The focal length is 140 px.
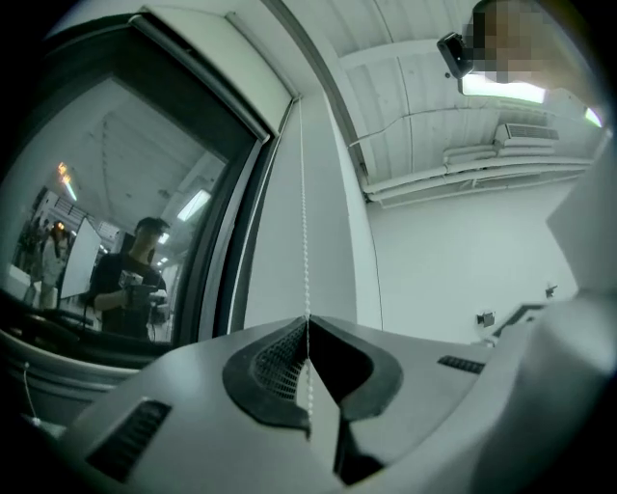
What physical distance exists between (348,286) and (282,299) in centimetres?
12.7

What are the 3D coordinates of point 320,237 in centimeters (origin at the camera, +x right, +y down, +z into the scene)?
(2.2, -1.6, 26.3)

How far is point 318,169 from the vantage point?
1.112 feet

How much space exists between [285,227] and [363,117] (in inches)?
59.35

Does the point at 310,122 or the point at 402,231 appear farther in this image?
the point at 402,231

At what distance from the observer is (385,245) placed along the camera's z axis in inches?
63.40

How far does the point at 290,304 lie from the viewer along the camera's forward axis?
0.250 metres

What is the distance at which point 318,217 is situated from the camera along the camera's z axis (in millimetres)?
282

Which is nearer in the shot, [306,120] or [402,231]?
[306,120]

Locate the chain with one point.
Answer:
(304, 211)

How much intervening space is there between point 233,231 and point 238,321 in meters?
0.220

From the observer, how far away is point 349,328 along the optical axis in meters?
0.084

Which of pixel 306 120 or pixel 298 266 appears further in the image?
pixel 306 120

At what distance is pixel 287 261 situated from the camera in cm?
28.6

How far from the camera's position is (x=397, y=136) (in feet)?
3.913

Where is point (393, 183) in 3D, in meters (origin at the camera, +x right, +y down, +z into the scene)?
(0.918, -0.675, 1.362)

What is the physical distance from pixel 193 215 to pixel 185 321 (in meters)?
0.222

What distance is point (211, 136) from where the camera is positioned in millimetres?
315
